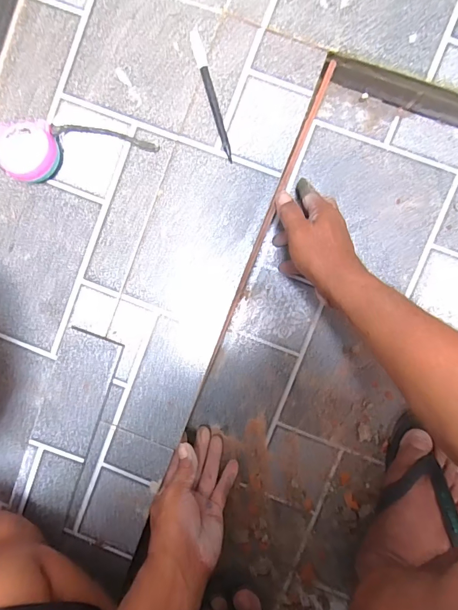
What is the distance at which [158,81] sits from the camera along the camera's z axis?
1.451 ft

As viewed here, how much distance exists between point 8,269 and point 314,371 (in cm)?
41.9

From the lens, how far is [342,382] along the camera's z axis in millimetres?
514

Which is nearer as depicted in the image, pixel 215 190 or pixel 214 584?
pixel 215 190

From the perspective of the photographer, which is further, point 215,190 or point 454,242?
point 454,242

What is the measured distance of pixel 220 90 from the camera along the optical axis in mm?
437

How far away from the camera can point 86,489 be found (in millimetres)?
463

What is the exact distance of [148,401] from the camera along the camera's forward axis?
456 millimetres

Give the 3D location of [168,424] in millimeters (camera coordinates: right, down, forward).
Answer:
(-74, 146, 455)

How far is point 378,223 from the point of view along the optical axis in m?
0.496

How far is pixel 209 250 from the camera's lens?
1.458ft

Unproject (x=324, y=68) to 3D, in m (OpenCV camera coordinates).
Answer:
(0.112, -0.276, 0.435)

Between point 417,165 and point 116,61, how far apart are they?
39.7cm

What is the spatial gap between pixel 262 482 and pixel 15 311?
403 mm

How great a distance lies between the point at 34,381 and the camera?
0.462 metres

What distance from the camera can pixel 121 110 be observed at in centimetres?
44.5

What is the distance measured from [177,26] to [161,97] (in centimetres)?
8.5

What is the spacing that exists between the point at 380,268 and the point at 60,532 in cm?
53.3

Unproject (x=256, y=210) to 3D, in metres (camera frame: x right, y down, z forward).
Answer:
(0.033, -0.112, 0.441)

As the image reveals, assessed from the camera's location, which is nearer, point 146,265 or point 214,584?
point 146,265

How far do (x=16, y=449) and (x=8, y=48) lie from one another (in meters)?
0.494
